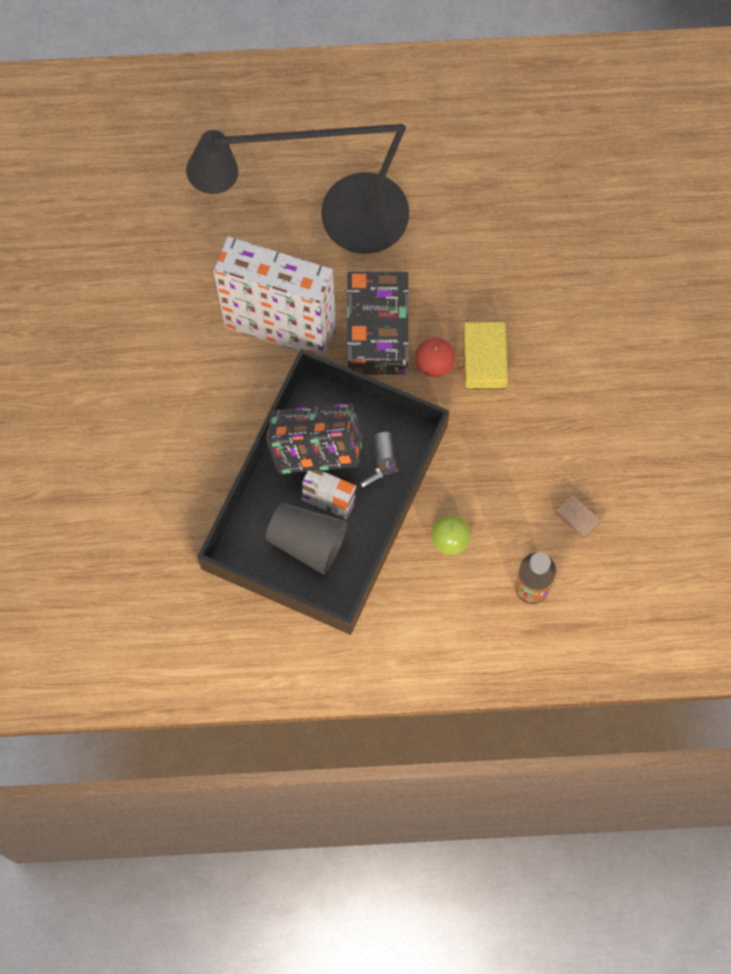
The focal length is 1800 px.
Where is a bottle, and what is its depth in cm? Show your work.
Location: (535, 577)
Edge pixels: (517, 572), (552, 583)
Apparent size = sqrt((552 - 517)**2 + (583 - 572)**2) = 37 px
Physical size ~ 5.5 cm
Distance from the camera = focal length * physical size / apparent size = 1800 * 5.5 / 37 = 267.6 cm
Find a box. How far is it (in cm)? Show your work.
Location: (578, 516)
Edge pixels: (564, 504), (592, 530)
Apparent size = sqrt((592 - 564)**2 + (530 - 504)**2) = 38 px
Physical size ~ 6.2 cm
Distance from the camera = focal length * physical size / apparent size = 1800 * 6.2 / 38 = 293.7 cm
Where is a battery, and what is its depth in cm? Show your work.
Location: (385, 453)
Edge pixels: (382, 433), (387, 474)
Apparent size = sqrt((387 - 382)**2 + (474 - 433)**2) = 41 px
Physical size ~ 6.6 cm
Distance from the camera = focal length * physical size / apparent size = 1800 * 6.6 / 41 = 289.8 cm
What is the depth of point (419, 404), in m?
2.87
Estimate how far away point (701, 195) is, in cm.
305.1
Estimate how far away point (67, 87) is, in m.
3.12
